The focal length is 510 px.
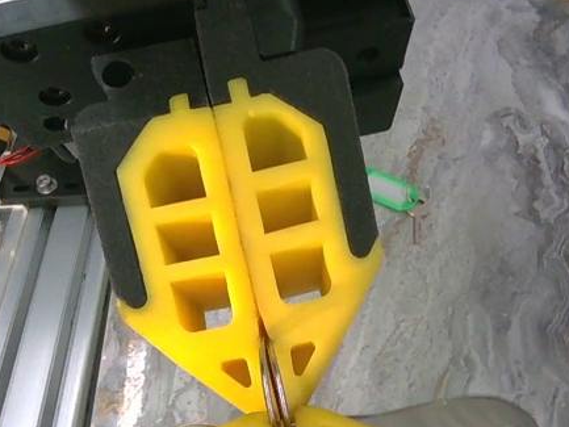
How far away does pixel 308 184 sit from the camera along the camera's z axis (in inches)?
3.77

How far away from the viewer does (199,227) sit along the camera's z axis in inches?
3.80

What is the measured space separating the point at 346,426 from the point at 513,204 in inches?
11.34

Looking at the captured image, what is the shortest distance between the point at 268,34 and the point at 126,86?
0.095 ft

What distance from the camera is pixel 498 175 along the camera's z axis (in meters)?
0.34

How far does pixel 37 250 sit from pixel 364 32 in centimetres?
27.7

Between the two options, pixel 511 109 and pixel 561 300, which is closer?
pixel 561 300

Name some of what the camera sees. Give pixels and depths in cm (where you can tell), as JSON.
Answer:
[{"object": "keyring", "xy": [272, 385]}, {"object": "green key", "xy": [392, 192], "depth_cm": 33.4}]

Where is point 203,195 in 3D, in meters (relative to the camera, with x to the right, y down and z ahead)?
(-0.017, -0.004, 0.105)

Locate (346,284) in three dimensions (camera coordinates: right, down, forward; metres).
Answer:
(0.012, 0.013, 0.096)

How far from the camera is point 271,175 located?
94 millimetres

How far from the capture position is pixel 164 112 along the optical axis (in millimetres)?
96

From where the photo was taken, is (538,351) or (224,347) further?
(538,351)

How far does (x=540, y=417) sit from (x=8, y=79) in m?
0.27

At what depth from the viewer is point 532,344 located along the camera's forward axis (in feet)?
0.90

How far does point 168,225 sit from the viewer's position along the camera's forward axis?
94 mm

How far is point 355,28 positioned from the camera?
125 mm

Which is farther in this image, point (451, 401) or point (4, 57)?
point (451, 401)
